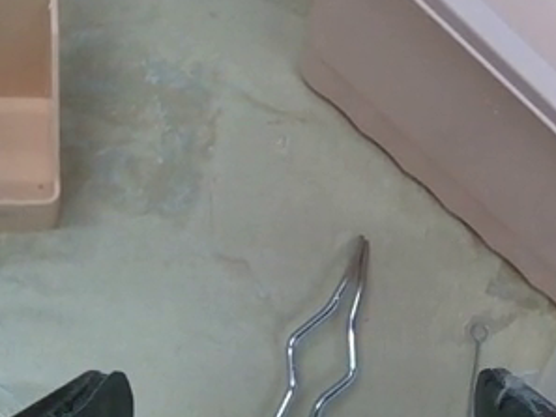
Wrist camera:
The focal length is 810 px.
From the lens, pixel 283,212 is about 38.6 cm away.
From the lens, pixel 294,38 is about 41.4 cm away.
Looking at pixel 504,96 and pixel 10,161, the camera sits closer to pixel 504,96.
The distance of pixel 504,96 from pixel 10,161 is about 20.9 cm.
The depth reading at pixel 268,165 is 39.1 cm.
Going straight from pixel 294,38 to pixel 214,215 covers 10.4 cm.
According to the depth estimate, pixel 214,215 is 37.7 cm from the camera.
